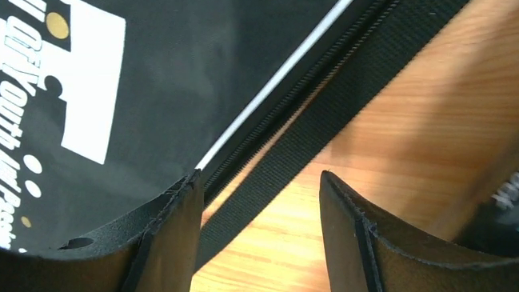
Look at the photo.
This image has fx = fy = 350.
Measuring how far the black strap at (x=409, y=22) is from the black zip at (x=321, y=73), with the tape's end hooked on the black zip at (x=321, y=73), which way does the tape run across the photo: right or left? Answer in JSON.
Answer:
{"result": "right"}
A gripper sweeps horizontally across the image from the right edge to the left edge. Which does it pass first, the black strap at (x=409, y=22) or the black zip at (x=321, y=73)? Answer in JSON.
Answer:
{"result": "the black strap"}
